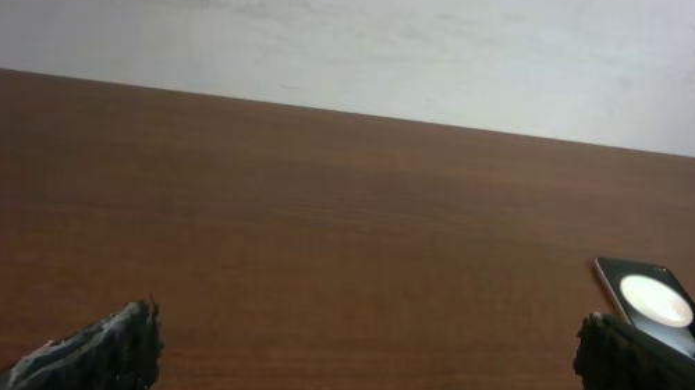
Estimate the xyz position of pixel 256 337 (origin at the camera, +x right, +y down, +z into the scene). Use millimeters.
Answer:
(-58, 92, 299)

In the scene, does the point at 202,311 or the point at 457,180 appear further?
the point at 457,180

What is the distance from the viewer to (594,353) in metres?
0.09

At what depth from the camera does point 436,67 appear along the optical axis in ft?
1.92

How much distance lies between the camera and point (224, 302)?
32.1 centimetres

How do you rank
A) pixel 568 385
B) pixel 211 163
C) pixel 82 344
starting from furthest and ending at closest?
pixel 211 163 → pixel 568 385 → pixel 82 344

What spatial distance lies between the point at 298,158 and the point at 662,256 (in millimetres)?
387

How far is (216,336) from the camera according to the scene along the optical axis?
29.7 cm

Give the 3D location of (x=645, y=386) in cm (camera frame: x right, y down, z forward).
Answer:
(5.1, 3.3, 7.5)

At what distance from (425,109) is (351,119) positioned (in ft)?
0.34

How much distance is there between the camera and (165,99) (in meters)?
0.58

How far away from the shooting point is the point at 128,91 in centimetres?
59.2

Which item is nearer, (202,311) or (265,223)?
(202,311)

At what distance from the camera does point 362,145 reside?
0.55 m

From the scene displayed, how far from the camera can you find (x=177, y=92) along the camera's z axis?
1.996 feet

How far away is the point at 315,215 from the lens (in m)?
0.42

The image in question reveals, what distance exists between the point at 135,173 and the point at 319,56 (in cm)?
26.7

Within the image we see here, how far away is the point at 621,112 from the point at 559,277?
365 mm

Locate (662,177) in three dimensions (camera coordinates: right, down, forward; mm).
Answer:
(427, -23, 582)

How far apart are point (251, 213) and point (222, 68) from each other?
26.8cm

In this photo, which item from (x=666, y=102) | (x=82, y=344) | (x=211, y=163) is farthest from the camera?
(x=666, y=102)

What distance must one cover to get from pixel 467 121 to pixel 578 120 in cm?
16.3

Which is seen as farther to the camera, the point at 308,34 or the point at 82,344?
the point at 308,34
